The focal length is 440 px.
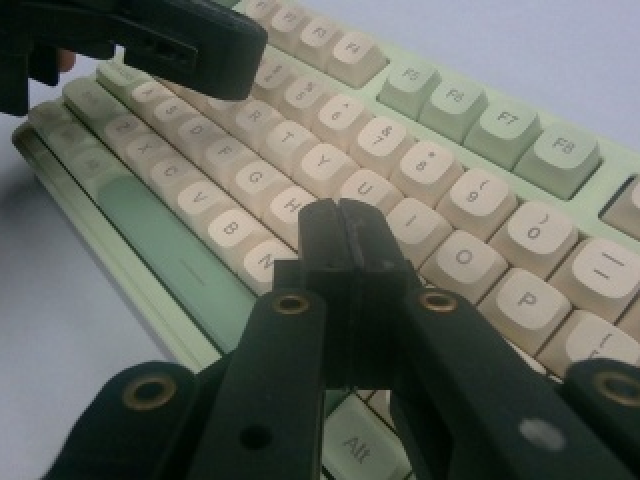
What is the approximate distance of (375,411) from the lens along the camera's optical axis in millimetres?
109

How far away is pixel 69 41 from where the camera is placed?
12.0 cm

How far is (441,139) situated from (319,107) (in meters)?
0.046

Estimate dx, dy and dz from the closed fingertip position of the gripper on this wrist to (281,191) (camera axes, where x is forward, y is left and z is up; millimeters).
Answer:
(34, 18, 23)

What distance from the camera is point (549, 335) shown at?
111 millimetres

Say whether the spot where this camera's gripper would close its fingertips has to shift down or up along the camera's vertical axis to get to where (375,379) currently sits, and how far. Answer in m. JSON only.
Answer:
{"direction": "down", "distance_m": 0.019}

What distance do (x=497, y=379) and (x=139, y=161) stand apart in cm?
15.0

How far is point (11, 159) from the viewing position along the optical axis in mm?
220

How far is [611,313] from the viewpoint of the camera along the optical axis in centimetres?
11.0

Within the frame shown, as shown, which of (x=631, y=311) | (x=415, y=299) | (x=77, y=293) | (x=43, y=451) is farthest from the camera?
(x=77, y=293)

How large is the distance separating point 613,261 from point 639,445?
0.077m

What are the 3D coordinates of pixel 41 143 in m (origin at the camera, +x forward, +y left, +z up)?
(0.188, 0.124, 0.043)

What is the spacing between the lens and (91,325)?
0.163 metres

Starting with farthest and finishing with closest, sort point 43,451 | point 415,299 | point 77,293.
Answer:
point 77,293, point 43,451, point 415,299

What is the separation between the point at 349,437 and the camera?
104 mm

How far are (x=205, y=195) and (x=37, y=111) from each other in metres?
0.106

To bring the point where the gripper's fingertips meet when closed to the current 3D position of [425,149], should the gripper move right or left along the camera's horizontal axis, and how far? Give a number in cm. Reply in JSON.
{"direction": "right", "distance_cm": 2.8}

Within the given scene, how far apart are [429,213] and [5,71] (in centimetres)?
13.6

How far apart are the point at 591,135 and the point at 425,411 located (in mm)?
104

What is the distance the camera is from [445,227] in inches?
5.09

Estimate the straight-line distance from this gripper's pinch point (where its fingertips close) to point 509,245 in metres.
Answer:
0.048

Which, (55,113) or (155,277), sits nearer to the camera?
(155,277)

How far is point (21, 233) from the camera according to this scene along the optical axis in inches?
7.55

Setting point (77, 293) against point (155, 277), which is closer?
point (155, 277)

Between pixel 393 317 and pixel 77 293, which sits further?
pixel 77 293

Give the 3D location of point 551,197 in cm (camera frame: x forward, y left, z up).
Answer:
(13.2, -6.9, 1.3)

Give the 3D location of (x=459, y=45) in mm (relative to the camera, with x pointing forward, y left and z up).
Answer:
(223, -71, 99)
